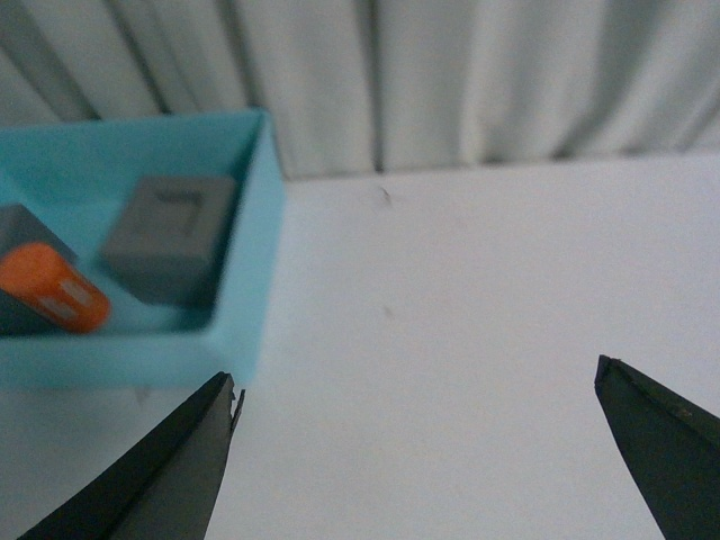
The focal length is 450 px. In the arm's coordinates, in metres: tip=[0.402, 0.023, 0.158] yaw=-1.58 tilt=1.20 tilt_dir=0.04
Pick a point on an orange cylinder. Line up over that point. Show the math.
Orange cylinder: pixel (36, 275)
Going straight down, the gripper lands: below the picture
Error right in the picture ~ -0.284 m
Error up in the picture ~ 0.170 m
Picture right, in the arm's axes = (cos(yaw), sin(yaw)) = (cos(-1.58), sin(-1.58)) = (-0.009, -1.000)
Picture up, in the arm's axes = (-sin(yaw), cos(yaw)) = (1.000, -0.009)
Move = error right * picture right + error up * picture up = -0.284 * (-0.009, -1.000) + 0.170 * (1.000, -0.009) = (0.173, 0.282) m
Goal = tip + move = (0.402, 0.023) + (0.173, 0.282) = (0.575, 0.305) m
Distance to move = sqrt(0.173**2 + 0.282**2) = 0.331 m
Already lined up (within 0.02 m)? 0.331 >= 0.02, so no
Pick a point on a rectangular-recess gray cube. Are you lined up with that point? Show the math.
Rectangular-recess gray cube: pixel (163, 250)
Going straight down, the gripper lands: below the picture
Error right in the picture ~ -0.182 m
Error up in the picture ~ 0.187 m
Picture right, in the arm's axes = (cos(yaw), sin(yaw)) = (cos(-1.58), sin(-1.58)) = (-0.009, -1.000)
Picture up, in the arm's axes = (-sin(yaw), cos(yaw)) = (1.000, -0.009)
Move = error right * picture right + error up * picture up = -0.182 * (-0.009, -1.000) + 0.187 * (1.000, -0.009) = (0.189, 0.180) m
Goal = tip + move = (0.402, 0.023) + (0.189, 0.180) = (0.591, 0.203) m
Distance to move = sqrt(0.189**2 + 0.180**2) = 0.261 m
Lined up (within 0.02 m)? 0.261 >= 0.02, so no
